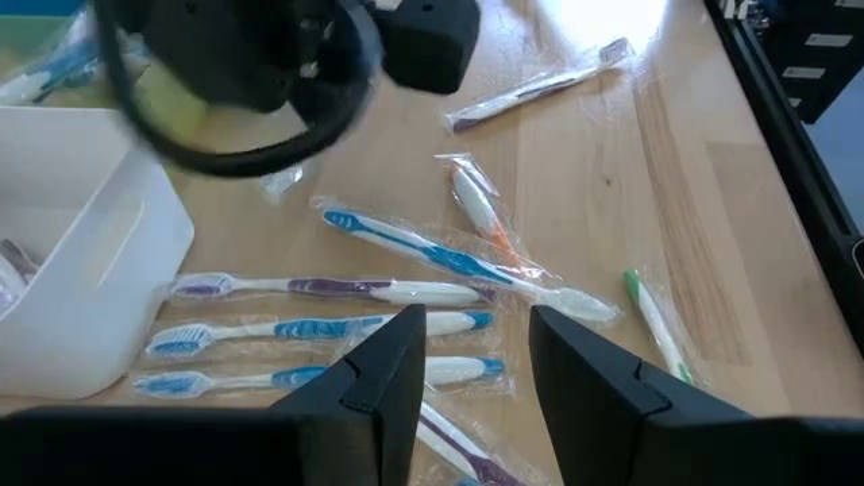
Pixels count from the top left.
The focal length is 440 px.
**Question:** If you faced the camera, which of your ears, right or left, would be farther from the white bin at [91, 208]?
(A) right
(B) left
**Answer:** B

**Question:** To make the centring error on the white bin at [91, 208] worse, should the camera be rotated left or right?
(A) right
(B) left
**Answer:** A

